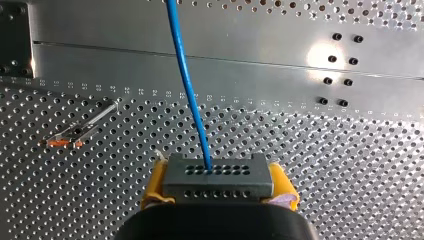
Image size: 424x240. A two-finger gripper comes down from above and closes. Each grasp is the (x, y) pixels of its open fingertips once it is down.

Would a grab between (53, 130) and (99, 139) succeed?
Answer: Yes

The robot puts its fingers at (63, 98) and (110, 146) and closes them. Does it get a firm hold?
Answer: No

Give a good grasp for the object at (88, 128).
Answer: [[75, 119], [79, 147]]

